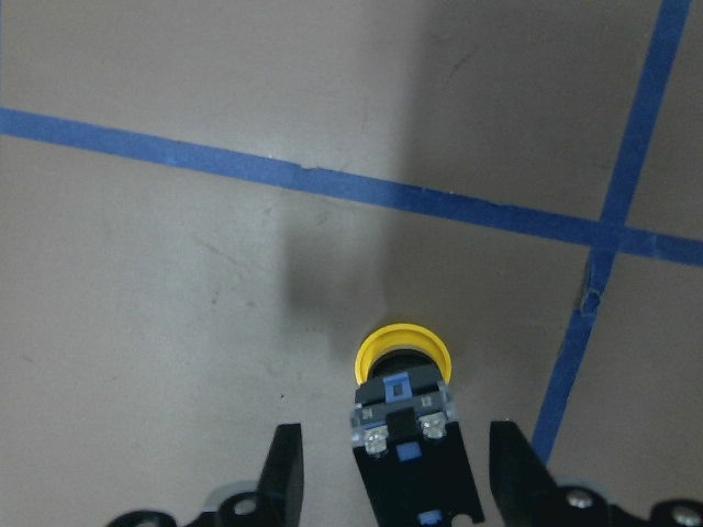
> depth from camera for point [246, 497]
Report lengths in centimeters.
11.0 cm
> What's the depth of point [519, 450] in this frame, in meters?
0.133 m
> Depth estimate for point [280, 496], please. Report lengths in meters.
0.116 m
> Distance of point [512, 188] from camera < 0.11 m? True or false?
False
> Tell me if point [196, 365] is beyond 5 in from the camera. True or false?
True
